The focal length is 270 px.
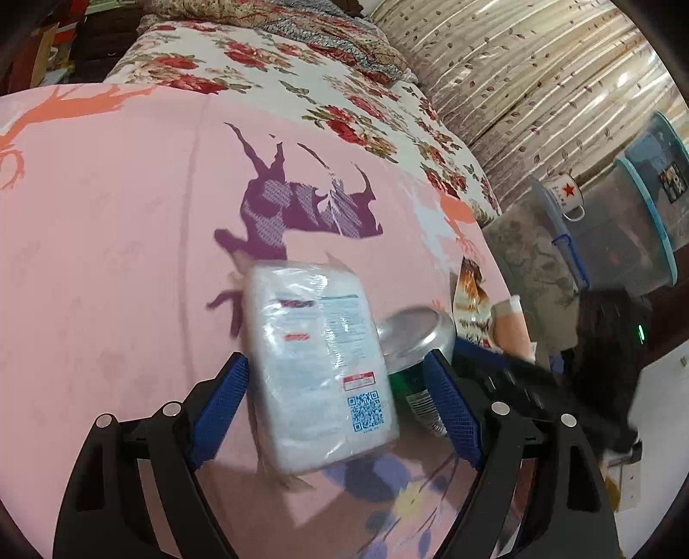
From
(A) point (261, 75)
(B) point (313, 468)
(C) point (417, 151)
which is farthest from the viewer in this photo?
(C) point (417, 151)

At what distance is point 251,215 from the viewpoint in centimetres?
17.1

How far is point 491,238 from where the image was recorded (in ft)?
2.063

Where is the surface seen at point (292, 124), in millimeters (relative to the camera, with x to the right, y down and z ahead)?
(-56, -201, 274)

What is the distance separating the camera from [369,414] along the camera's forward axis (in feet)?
0.373

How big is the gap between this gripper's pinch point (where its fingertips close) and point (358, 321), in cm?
2.2

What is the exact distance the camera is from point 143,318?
0.102 metres

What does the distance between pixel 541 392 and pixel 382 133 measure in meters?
0.689

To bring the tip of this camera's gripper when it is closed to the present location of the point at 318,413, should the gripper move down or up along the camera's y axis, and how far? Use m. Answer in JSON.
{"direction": "down", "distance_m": 0.019}

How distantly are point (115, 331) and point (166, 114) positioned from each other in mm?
202

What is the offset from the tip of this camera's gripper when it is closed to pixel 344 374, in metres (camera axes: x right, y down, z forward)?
(0.003, 0.005, -0.013)

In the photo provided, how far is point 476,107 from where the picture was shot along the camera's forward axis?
1.037 meters

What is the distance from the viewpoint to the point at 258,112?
0.248 metres

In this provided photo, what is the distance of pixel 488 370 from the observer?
0.445ft

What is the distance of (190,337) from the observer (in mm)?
114

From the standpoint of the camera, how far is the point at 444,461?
0.552 ft

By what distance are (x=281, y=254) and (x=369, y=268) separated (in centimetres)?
7.9

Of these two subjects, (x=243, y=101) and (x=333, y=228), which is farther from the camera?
(x=243, y=101)

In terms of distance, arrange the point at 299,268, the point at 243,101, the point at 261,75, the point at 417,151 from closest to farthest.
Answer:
the point at 299,268 < the point at 243,101 < the point at 261,75 < the point at 417,151

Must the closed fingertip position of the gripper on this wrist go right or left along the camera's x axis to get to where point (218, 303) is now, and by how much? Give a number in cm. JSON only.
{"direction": "left", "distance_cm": 6.3}

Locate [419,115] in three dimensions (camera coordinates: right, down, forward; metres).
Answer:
(0.395, -0.843, 1.040)

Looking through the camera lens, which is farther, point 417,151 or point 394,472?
point 417,151

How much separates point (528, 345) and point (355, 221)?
24.0cm

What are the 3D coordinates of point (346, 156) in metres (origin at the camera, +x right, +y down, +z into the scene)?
(0.010, -0.168, 0.305)

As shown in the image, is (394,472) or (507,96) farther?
(507,96)

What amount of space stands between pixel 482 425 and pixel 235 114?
1.045 ft

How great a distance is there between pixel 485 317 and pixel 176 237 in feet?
1.045
